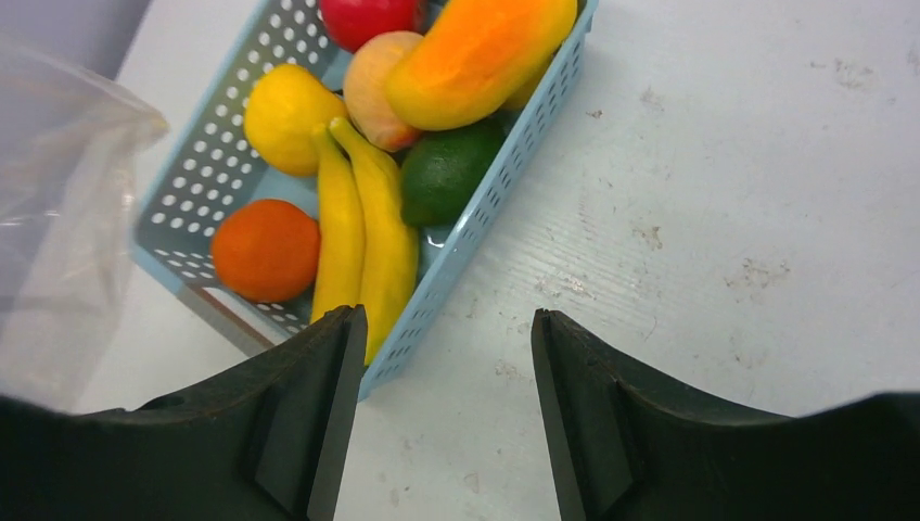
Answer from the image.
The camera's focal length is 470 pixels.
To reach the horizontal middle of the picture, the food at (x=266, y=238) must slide right.
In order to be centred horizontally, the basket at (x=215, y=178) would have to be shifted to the right.
